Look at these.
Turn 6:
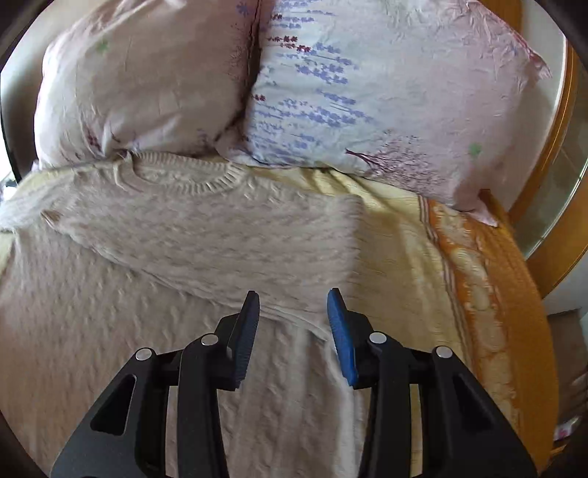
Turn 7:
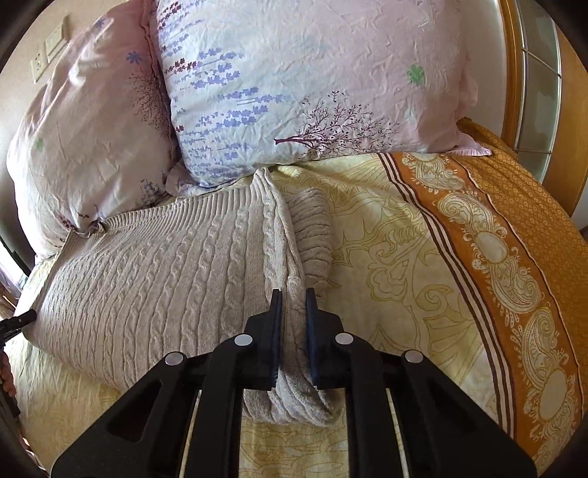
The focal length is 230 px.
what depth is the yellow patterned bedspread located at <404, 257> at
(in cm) 15.6
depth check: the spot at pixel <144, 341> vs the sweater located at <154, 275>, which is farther sweater located at <154, 275>
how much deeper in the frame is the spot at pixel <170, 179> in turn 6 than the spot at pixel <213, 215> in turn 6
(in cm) 3.7
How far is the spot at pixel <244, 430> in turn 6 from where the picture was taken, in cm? 9.5
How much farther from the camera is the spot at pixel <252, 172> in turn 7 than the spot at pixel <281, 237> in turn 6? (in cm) 7.5
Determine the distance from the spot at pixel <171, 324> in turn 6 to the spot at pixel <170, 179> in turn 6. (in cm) 19.6
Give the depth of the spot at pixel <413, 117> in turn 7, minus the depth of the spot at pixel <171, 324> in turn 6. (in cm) 6.3
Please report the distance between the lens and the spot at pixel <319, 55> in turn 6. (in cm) 19.2
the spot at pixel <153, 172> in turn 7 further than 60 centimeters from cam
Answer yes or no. No.
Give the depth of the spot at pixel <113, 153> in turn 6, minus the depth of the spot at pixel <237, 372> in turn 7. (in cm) 20.5
